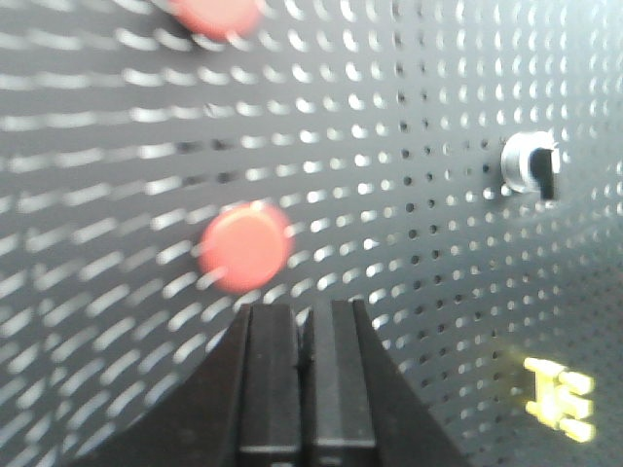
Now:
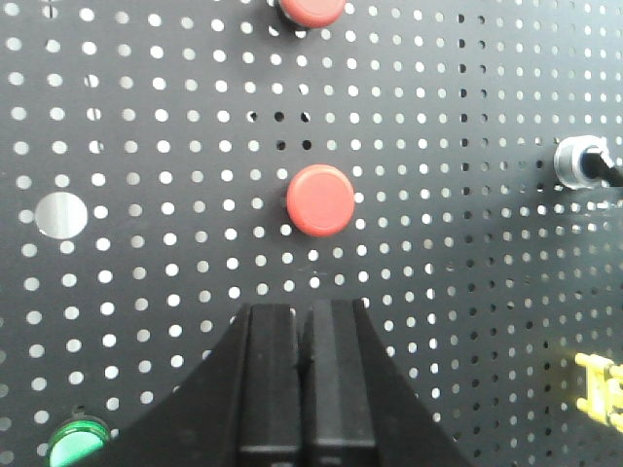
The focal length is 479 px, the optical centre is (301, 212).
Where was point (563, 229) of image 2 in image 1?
[511, 234]
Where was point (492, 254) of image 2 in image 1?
[439, 272]
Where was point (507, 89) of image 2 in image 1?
[449, 89]
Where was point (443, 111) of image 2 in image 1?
[380, 121]
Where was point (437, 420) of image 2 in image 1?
hidden
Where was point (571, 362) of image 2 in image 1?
[520, 368]
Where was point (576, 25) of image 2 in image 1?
[519, 13]
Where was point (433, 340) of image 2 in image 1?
hidden
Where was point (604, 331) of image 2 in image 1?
[551, 331]
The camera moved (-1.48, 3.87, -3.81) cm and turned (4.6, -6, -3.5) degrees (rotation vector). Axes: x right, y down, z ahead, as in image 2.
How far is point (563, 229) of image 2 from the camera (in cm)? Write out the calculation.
Same point in image 1: (511, 234)
Lens distortion: small
Without the rotation = (511, 234) rotated by (-4.6, 6, 3.5) degrees = (573, 290)
Parallax in y = 290 - 229 = 61 px
Pixels from centre = 290 - 212 = 78 px
Depth = (focal length * move down - pixels from centre * move ahead) / parallax = (479 * 3.87 - 78 * (-3.81)) / 61 = (1853.73 - (-297.18)) / 61 = 2150.91 / 61 = 35.3 cm
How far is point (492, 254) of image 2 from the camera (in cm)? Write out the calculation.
Same point in image 1: (439, 272)
Lens distortion: small
Without the rotation = (439, 272) rotated by (-4.6, 6, 3.5) degrees = (492, 325)
Parallax in y = 325 - 254 = 71 px
Pixels from centre = 325 - 212 = 113 px
Depth = (focal length * move down - pixels from centre * move ahead) / parallax = (479 * 3.87 - 113 * (-3.81)) / 71 = (1853.73 - (-430.53)) / 71 = 2284.26 / 71 = 32.2 cm
